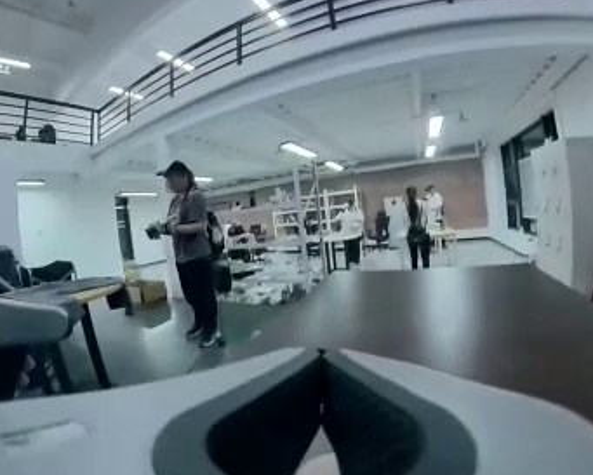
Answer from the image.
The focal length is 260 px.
**Question:** From where the camera stands, is the spot at pixel (406, 119) or the person at (185, 251) closer?
**Answer:** The person at (185, 251)

**Question:** Say the depth of the spot at pixel (446, 298). Give it in meters.
**Answer:** Around 0.70 metres

**Question:** Camera-to-spot at pixel (428, 86) range, in meters?
**Answer:** Around 2.95 metres

**Question:** What's the camera depth reading for the spot at pixel (77, 187), in meters?
**Answer:** Around 5.05 metres

